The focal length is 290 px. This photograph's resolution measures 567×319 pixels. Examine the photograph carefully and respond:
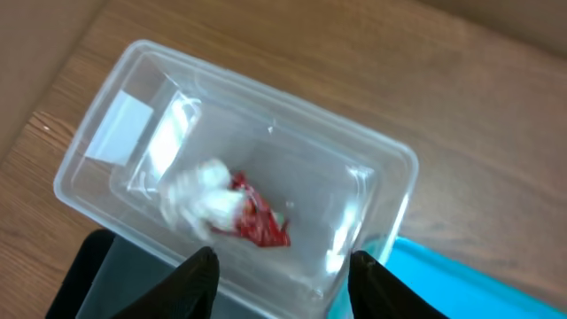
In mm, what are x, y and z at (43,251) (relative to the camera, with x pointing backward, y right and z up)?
(-392, -332, -125)

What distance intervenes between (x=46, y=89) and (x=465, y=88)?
60.4cm

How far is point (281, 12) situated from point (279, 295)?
384mm

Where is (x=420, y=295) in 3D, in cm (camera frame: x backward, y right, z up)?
(-32.7, 15.5, -15.5)

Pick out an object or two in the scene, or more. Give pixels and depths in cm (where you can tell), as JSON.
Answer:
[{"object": "red shiny snack wrapper", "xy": [258, 217], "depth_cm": 32.8}, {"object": "crumpled white paper ball", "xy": [199, 197], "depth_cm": 31.1}, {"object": "clear rectangular plastic tub", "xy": [267, 89]}]

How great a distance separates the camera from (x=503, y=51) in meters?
0.369

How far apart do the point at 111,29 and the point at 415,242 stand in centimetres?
53.4

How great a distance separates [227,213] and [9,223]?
1.138 ft

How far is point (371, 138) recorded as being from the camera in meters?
0.264

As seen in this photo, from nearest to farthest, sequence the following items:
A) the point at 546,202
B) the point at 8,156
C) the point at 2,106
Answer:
the point at 546,202 → the point at 2,106 → the point at 8,156

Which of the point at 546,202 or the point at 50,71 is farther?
the point at 50,71

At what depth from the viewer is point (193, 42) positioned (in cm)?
42.5

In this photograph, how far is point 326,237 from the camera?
35.0 cm

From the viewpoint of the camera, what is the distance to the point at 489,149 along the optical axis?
0.350 metres

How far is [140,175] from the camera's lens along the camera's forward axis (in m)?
0.390

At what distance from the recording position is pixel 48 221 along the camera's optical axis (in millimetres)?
399

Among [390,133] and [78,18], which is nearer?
[390,133]

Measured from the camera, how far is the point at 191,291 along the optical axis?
0.232 ft
